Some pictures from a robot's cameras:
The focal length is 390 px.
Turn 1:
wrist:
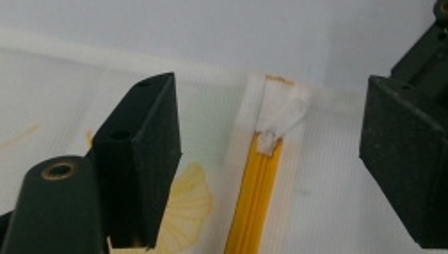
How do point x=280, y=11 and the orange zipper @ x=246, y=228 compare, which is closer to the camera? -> the orange zipper @ x=246, y=228
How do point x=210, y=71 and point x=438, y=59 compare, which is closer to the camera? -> point x=438, y=59
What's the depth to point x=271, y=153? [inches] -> approximately 5.9 in
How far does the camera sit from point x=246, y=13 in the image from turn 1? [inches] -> approximately 7.4 in
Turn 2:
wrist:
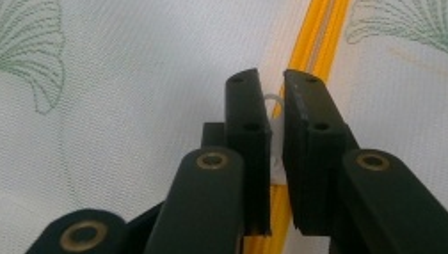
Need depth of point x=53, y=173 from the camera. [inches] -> approximately 4.1 in
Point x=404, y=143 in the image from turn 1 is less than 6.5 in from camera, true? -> yes
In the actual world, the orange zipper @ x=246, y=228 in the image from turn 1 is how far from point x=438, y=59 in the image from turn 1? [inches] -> approximately 3.5 in
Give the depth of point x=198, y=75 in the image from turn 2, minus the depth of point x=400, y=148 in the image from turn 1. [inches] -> 1.0 in
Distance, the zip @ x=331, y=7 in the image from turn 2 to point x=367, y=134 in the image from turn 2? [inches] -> approximately 1.7 in
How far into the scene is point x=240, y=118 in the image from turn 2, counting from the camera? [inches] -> approximately 3.1 in
